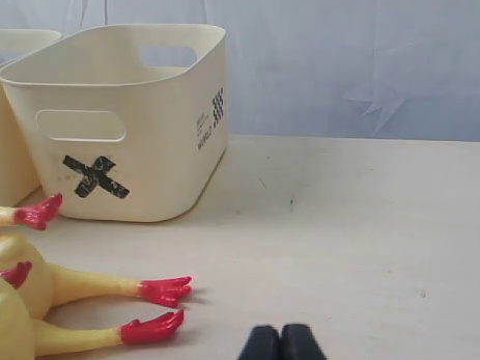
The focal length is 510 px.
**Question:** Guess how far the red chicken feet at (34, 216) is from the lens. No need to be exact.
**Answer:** Depth: 33 cm.

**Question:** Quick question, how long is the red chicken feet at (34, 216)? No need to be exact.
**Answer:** Around 3 cm long.

